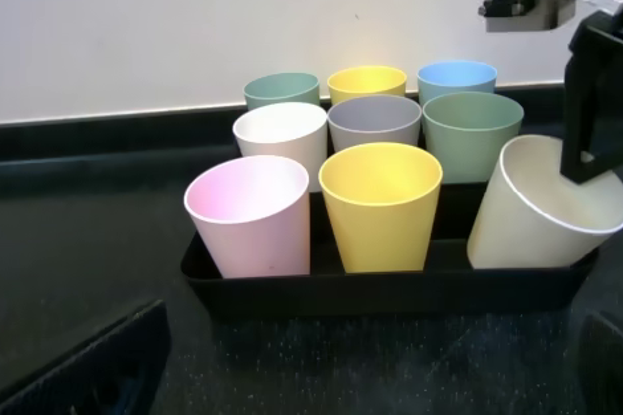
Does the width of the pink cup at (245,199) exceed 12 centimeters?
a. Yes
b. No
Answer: b
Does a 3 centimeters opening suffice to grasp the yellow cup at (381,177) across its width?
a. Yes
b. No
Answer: b
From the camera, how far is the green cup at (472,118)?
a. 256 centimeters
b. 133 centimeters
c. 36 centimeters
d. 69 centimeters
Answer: c
